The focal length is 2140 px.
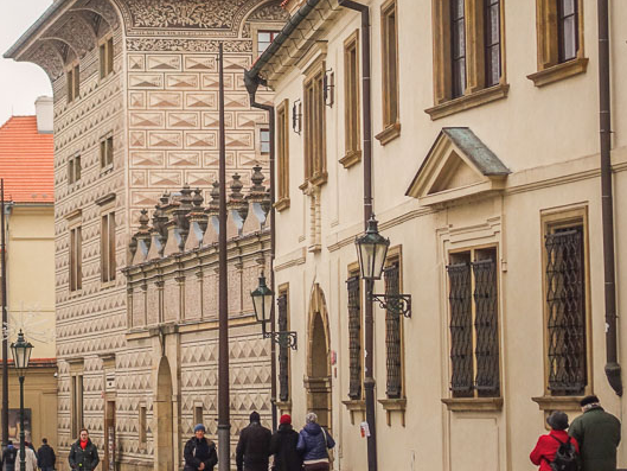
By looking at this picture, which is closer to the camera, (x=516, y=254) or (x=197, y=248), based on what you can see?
(x=516, y=254)

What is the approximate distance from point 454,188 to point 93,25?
34.3 m

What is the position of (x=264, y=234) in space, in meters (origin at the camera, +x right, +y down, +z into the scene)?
(-0.87, -0.02, 38.12)

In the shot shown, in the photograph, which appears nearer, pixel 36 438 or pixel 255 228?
pixel 255 228

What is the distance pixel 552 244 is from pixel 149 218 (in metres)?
32.4

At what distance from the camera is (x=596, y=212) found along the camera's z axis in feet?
67.7

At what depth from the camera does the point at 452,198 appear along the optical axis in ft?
78.1

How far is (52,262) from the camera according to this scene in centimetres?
7672

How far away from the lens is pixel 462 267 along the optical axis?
23829mm

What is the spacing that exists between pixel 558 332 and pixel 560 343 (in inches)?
4.2

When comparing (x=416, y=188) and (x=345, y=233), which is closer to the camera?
(x=416, y=188)

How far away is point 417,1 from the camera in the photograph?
25336mm

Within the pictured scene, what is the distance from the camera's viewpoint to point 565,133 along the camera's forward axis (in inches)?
840

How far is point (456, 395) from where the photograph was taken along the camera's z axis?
24009 mm

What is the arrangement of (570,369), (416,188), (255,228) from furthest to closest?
1. (255,228)
2. (416,188)
3. (570,369)

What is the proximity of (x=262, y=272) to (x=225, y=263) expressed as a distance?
41.5 inches

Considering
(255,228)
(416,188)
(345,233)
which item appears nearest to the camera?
(416,188)

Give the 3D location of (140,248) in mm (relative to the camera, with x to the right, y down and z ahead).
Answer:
(-4227, 323, 52143)

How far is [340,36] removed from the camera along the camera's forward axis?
30.2 meters

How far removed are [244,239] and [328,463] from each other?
36.3ft

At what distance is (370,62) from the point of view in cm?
2793

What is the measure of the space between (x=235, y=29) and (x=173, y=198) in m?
5.21

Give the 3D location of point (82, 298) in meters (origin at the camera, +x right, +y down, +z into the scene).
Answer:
(-6.47, 1.77, 59.70)
